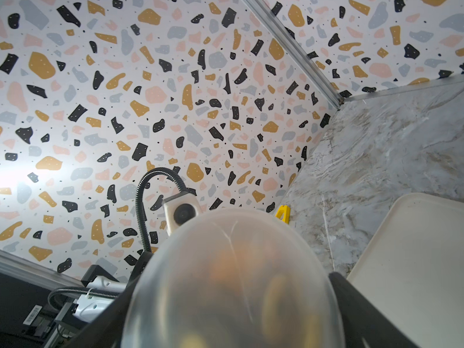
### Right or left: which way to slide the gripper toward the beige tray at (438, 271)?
Right

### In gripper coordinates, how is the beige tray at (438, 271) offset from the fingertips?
30.1 cm to the right; 17.4 cm down; 14.4 cm forward

